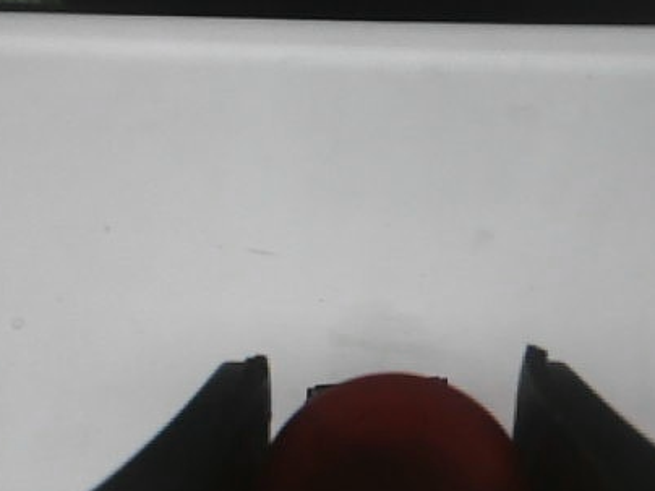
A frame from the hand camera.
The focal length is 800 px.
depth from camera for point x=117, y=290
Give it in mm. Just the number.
266
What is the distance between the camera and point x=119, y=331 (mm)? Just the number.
263
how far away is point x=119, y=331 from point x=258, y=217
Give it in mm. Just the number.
57
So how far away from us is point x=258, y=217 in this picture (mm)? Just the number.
272
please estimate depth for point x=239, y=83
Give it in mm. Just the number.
282
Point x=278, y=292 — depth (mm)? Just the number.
267
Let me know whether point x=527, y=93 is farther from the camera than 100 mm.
yes
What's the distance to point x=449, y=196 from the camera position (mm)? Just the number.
275
